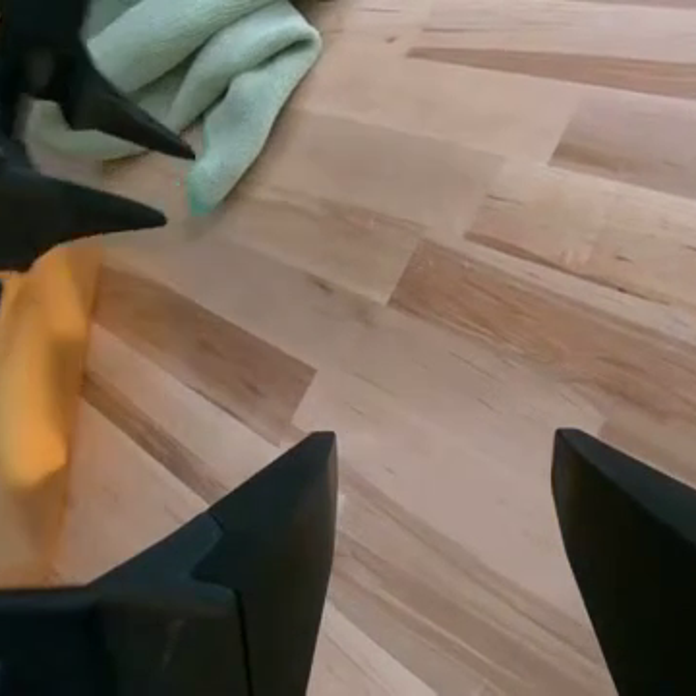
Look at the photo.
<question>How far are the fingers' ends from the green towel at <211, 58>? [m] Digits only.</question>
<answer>0.380</answer>
